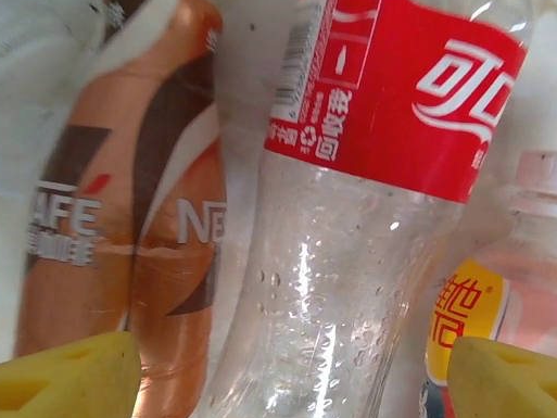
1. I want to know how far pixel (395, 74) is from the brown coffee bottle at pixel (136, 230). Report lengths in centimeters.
Straight line: 7.7cm.
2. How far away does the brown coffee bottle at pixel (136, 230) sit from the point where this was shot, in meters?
It's about 0.115m away.
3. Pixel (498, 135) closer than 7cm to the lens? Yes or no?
No
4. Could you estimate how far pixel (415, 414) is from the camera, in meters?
Its depth is about 0.180m.
